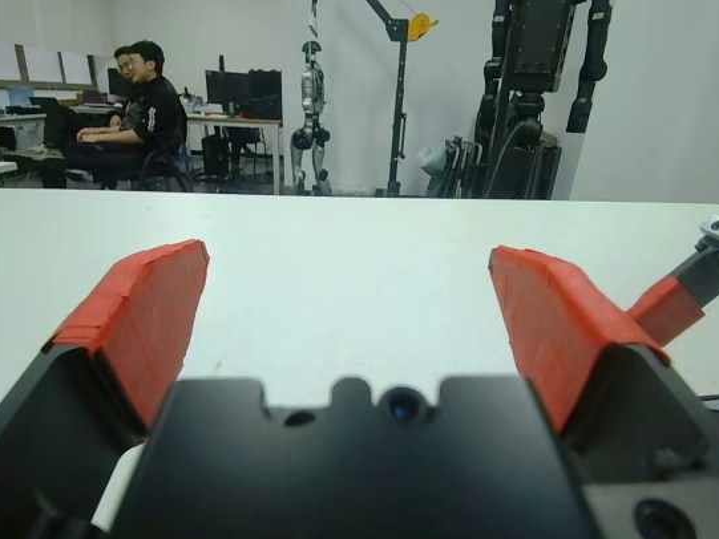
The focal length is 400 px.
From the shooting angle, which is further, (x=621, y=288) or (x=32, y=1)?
(x=32, y=1)

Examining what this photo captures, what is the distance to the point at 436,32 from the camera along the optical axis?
3.13m

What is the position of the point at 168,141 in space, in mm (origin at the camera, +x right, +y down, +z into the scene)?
(-1272, -850, 2673)

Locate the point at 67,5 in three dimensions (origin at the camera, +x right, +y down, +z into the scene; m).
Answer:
(-2.566, -2.317, 3.498)

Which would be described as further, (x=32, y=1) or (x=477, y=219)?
(x=32, y=1)

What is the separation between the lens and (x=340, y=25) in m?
3.15

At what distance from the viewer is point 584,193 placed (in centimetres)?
284.1

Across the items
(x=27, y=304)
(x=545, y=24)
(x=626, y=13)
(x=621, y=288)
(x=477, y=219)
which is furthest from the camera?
(x=626, y=13)

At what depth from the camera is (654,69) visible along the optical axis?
2572mm

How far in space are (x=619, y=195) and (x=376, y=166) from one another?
5.928ft

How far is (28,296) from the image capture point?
0.32 metres

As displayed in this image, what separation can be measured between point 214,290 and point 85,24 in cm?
467.2

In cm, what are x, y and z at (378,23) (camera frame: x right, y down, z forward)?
(13.9, -187.0, 313.9)

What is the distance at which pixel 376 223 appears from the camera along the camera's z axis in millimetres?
622

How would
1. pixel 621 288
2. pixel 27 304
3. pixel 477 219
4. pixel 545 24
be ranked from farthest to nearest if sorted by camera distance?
pixel 545 24
pixel 477 219
pixel 621 288
pixel 27 304

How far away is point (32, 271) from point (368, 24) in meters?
3.36

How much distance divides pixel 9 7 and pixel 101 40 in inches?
30.37

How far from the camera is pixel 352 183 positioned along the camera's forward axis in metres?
3.52

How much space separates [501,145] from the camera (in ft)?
7.04

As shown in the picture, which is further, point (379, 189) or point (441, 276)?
point (379, 189)

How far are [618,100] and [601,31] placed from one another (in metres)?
0.88

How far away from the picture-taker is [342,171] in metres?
3.50

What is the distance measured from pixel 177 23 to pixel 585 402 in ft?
15.10
